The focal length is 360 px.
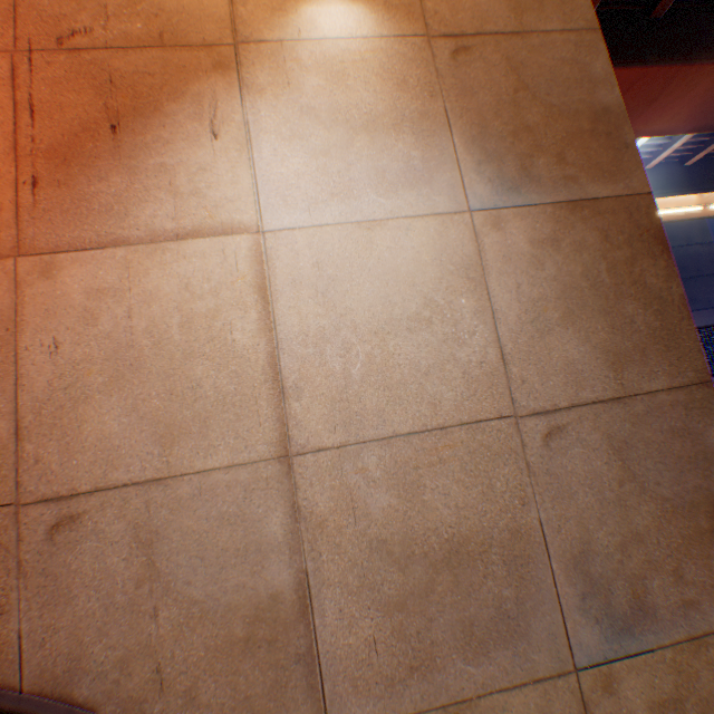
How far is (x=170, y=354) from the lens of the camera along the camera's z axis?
2.22m

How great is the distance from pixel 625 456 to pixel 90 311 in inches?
141

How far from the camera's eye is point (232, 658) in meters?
1.98

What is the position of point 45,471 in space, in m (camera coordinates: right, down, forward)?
(-1.79, 0.66, 2.04)

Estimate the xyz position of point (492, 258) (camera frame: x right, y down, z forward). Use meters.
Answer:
(0.97, -0.71, 2.55)

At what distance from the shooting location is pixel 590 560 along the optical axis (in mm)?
2254

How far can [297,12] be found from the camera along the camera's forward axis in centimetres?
275

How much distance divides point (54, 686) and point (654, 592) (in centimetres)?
350

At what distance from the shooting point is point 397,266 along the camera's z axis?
8.11 feet

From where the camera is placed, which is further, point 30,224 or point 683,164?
point 683,164

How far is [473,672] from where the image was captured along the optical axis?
208 centimetres

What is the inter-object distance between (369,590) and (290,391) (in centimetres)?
127

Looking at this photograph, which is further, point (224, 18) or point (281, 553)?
point (224, 18)

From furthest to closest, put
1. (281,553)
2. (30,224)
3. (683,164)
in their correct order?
1. (683,164)
2. (30,224)
3. (281,553)

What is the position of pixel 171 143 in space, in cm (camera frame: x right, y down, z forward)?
(-128, -148, 247)

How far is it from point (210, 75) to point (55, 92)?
1.04 m

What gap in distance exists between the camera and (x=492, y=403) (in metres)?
2.37

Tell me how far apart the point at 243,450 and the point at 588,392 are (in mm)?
2315

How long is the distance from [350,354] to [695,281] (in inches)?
1687

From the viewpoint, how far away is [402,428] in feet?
7.49

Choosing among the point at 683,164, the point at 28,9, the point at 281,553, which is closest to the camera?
the point at 281,553

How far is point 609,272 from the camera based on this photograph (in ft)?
8.61

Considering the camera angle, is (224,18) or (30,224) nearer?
(30,224)
